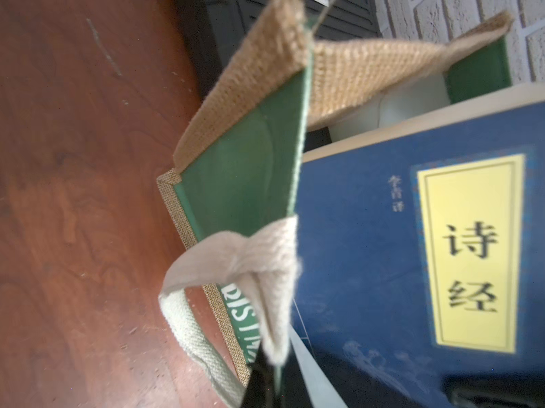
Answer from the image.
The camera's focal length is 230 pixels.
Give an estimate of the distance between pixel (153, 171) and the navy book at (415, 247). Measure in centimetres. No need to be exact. I'd say 24 centimetres.
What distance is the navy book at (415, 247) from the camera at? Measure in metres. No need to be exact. The camera is 0.11 metres from the navy book at (415, 247).
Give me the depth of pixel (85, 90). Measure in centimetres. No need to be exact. Close to 22 centimetres.
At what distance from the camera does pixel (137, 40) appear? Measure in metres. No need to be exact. The camera is 0.25 metres from pixel (137, 40).
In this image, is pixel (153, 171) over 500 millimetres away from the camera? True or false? false
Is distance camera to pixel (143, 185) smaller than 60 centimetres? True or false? true
